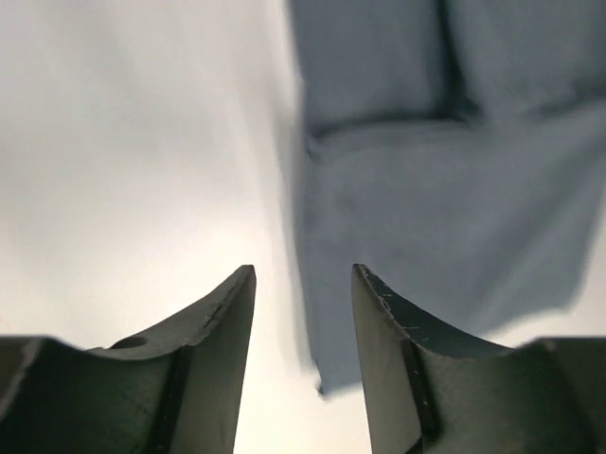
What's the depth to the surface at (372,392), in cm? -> 10.7 cm
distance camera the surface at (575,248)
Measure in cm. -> 29.7 cm
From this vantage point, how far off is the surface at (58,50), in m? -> 0.159 m
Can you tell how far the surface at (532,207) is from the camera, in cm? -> 26.2 cm
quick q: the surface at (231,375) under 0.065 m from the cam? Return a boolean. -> False
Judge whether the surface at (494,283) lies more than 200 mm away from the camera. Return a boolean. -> True
